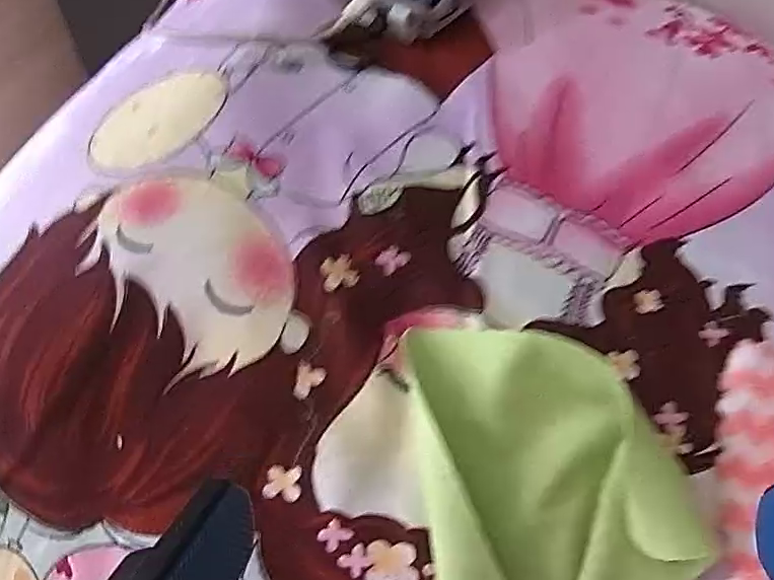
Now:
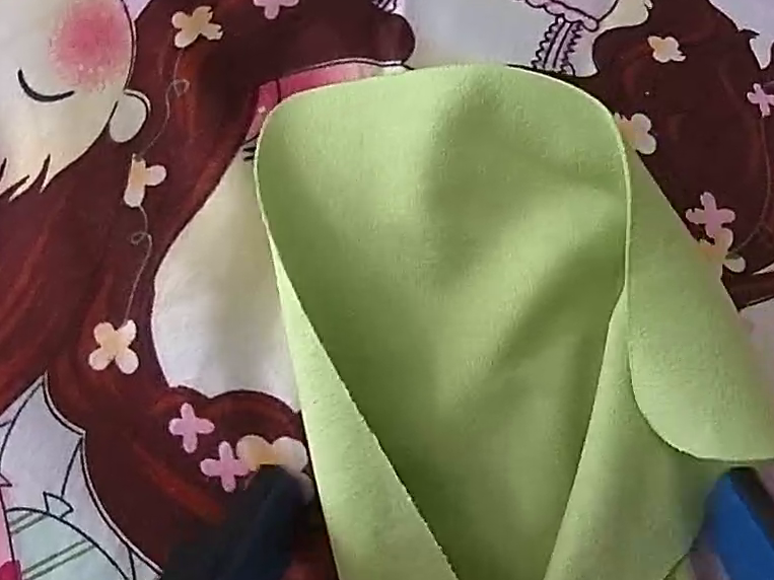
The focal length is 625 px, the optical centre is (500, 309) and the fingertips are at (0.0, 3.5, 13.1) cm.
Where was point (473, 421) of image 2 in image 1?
[520, 538]
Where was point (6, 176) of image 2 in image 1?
[197, 358]
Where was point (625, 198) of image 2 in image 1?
[616, 411]
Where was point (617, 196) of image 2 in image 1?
[611, 410]
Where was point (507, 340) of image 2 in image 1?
[546, 493]
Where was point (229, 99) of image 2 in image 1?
[366, 330]
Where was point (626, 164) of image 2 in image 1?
[618, 389]
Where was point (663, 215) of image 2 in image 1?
[639, 420]
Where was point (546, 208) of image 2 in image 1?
[568, 417]
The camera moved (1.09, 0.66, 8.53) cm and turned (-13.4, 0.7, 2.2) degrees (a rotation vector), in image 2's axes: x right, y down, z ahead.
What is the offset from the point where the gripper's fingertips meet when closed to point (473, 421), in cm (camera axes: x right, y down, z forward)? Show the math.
Match in image 1: (520, 538)
Lens distortion: small
With the camera's turn undone = (520, 538) rotated by (13.4, -0.7, -2.2) degrees = (517, 382)
Shift in x = 517 - 473 = 44 px
Pixels from centre = 517 - 500 = 17 px
Depth = (focal length × move right - pixels from centre × move ahead) / shift = (625 × 1.09 - 17 × 8.53) / 44 = (681.25 - 145.01) / 44 = 536.24 / 44 = 12.2 cm
Right of the camera = (x - centre x) × depth / focal length = (473 - 500) × 12.2 / 625 = -0.5 cm
Down from the camera = (y - centre y) × depth / focal length = (421 - 309) × 12.2 / 625 = 2.2 cm
From the fingertips = (right, down, depth) - fingertips = (-0.5, 2.2, 12.2) - (0.0, 3.5, 13.1) = (-0.5, -1.3, -0.9) cm
Between the fingers? maybe
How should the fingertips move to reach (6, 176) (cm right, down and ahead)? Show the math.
Match in image 1: (197, 358)
Lens distortion: too large to triangulate
Depth by eye ≈ 11.4 cm
Right of the camera ≈ -12.0 cm
Down from the camera ≈ -3.2 cm
From the fingertips = (right, down, depth) - fingertips = (-12.0, -3.2, 11.4) - (0.0, 3.5, 13.1) = (-12.0, -6.7, -1.7) cm
Between the fingers? no
